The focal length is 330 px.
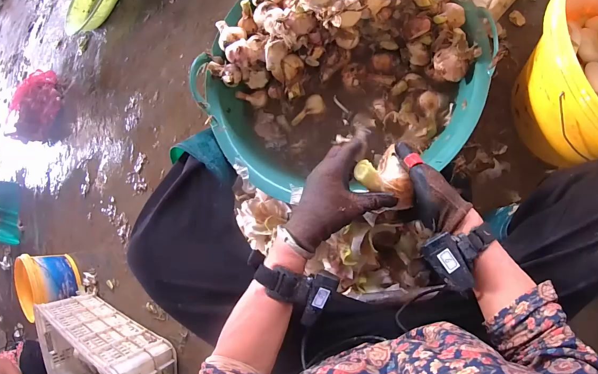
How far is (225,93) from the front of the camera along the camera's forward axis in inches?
26.30

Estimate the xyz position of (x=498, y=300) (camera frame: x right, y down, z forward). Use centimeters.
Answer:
(21.8, 12.9, 30.0)

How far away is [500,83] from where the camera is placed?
23.37 inches

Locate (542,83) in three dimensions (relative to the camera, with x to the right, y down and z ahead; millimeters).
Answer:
(361, -166, 379)

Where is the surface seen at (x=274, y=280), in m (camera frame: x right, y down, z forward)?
(-0.030, 0.104, 0.358)

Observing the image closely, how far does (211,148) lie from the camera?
24.46 inches

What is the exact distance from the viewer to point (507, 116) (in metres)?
0.59

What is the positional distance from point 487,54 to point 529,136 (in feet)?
0.68

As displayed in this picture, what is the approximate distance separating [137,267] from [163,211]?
0.09 m

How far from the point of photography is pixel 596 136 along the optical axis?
0.29m

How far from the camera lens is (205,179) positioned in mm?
543

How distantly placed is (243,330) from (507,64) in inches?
28.39

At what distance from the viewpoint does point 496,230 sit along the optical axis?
41.1 cm

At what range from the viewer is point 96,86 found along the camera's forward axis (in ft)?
3.63

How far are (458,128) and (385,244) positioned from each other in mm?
258

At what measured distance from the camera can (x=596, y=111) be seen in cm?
25.4

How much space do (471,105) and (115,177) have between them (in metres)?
1.10
